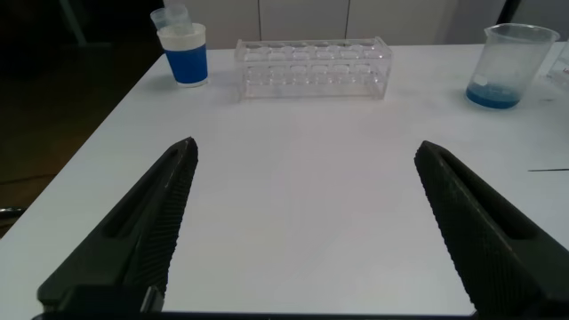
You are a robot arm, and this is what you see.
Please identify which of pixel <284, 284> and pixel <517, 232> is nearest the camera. Pixel <517, 232>
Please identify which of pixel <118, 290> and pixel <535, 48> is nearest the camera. Pixel <118, 290>
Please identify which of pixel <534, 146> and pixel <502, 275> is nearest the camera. Pixel <502, 275>
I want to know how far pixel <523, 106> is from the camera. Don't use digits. Forty-four centimetres
